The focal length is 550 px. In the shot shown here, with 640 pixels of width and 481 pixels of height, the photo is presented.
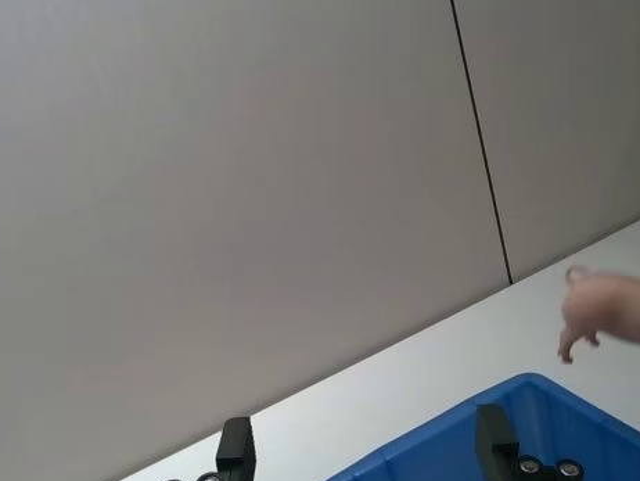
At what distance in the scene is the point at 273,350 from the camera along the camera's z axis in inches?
22.44

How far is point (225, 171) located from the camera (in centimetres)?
52.3

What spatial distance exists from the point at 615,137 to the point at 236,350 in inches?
21.28

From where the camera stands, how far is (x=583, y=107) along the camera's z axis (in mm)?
661

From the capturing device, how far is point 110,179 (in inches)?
19.20

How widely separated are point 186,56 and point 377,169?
22.1 centimetres

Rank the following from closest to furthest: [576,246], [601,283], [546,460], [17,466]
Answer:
[601,283] → [546,460] → [17,466] → [576,246]

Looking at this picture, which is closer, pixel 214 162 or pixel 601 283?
pixel 601 283

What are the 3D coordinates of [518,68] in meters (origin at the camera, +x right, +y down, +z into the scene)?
(0.229, -0.198, 0.621)

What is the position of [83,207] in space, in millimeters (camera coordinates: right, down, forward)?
(-207, -29, 484)

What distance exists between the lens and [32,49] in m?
0.451

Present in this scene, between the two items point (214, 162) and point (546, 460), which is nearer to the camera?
point (546, 460)

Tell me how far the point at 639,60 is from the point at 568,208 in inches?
8.19

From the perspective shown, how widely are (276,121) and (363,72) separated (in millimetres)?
106

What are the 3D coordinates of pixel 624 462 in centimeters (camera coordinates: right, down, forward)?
(17.7, 12.9, 31.0)

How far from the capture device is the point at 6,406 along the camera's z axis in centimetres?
48.2

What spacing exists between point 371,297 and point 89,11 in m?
0.386

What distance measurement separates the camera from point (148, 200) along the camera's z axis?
502mm

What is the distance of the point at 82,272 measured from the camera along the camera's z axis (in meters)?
0.489

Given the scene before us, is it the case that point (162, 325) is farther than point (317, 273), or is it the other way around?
point (317, 273)

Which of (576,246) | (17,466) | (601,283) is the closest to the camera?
(601,283)

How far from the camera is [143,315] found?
514 mm

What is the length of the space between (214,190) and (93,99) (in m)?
0.129
